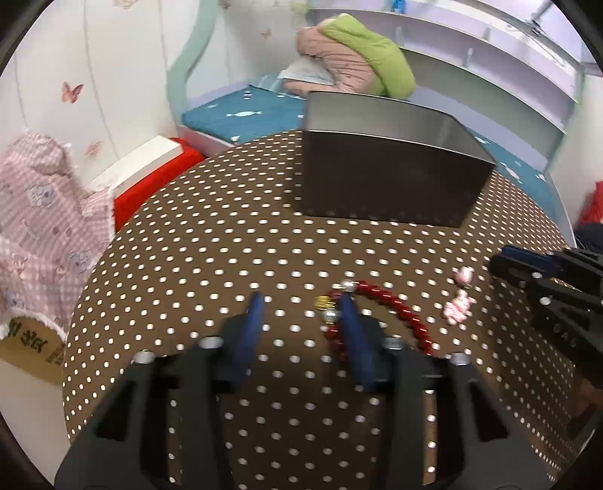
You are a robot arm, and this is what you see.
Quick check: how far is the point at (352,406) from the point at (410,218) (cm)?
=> roughly 13.7 cm
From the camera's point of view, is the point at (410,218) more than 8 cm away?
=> yes
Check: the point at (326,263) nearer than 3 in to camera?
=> no
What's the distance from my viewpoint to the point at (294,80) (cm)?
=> roughly 106.0 cm
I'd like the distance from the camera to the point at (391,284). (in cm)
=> roughly 13.7 cm
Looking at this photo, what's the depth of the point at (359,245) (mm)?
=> roughly 155 mm
